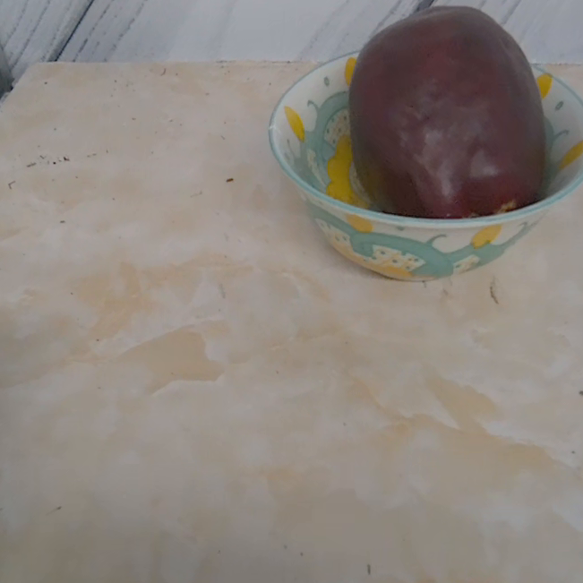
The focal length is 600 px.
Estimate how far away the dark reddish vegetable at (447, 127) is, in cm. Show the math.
Physical span: about 7.4 cm
Edge pixels: (441, 8), (452, 217)
Span in the image = sqrt((452 - 441)^2 + (217 - 8)^2) = 209 px
Depth = focal length * physical span / span in the image = 600 * 7.4 / 209 = 21.2 cm
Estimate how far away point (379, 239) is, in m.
0.21
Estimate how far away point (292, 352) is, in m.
0.23
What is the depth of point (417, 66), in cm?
20.8
